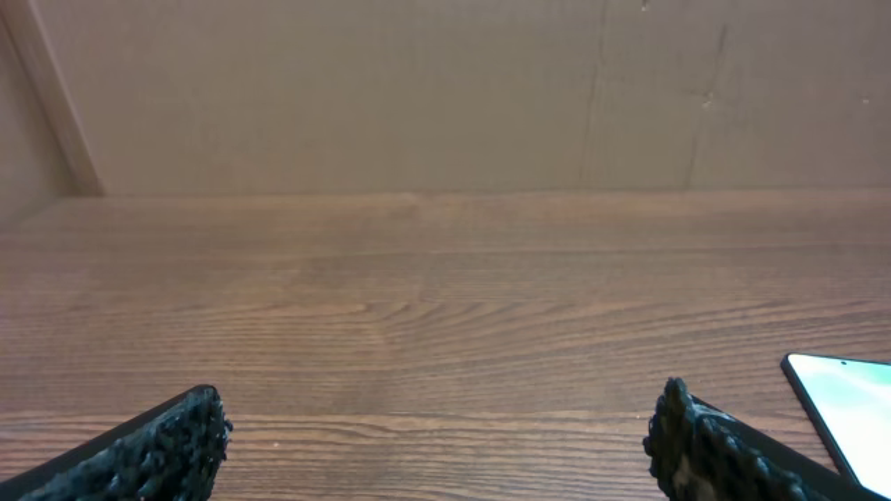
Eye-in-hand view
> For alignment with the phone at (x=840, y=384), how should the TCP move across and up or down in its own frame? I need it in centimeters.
The gripper should go 26.4 cm to the right and 14.0 cm down.
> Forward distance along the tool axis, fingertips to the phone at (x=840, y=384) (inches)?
Around 6.3 in forward.
